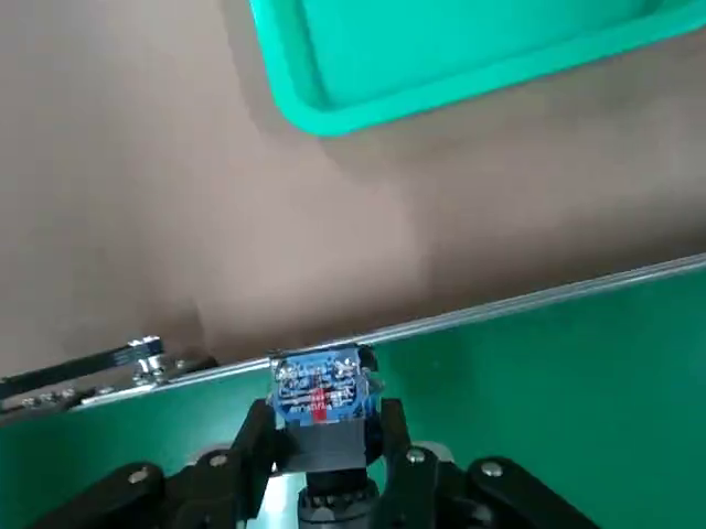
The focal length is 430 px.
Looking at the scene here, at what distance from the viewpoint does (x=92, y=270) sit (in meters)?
0.319

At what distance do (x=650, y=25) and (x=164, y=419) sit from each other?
13.58 inches

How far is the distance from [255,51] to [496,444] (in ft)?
0.940

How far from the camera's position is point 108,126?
1.018 ft

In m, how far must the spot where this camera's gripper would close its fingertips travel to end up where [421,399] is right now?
0.079

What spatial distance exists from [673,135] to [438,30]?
0.518 feet

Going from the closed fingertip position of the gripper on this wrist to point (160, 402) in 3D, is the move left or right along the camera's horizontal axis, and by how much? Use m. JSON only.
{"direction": "left", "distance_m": 0.104}

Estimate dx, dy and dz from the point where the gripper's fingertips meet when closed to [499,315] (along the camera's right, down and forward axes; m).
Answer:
(0.080, -0.030, 0.056)

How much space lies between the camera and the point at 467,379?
0.216 meters

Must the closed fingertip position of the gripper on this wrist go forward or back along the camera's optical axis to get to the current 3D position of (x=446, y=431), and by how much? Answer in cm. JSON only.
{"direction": "forward", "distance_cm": 6.4}

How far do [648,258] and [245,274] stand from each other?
0.263 metres

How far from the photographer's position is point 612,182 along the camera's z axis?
0.866ft

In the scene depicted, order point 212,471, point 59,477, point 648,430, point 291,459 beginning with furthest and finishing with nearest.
point 59,477
point 648,430
point 291,459
point 212,471

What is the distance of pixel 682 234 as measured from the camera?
260 mm

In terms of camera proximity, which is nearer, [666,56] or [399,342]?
[399,342]

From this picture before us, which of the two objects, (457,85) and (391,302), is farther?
(391,302)

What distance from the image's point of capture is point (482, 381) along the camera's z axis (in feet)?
0.704

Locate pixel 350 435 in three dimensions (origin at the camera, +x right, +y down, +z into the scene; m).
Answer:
(-0.001, 0.054, 0.135)

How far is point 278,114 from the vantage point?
291 millimetres

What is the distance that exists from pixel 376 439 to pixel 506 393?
0.101 meters

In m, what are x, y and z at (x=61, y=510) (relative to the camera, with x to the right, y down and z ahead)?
(-0.062, 0.052, 0.090)

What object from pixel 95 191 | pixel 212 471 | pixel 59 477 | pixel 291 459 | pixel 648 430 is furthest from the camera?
pixel 95 191

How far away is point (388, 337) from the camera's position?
219 mm

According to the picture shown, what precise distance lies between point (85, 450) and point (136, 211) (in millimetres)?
162

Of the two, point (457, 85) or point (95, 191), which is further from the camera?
point (95, 191)

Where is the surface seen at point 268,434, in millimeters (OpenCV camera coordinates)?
(-27, 52, 132)

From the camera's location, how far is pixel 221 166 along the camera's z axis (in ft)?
0.982
